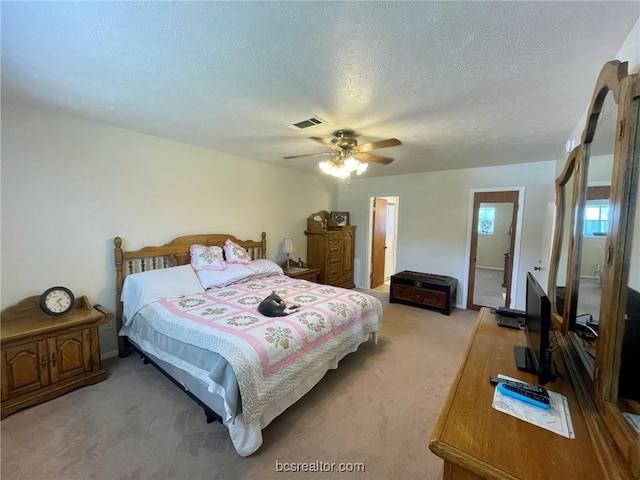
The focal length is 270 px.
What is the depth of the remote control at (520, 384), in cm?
121.0
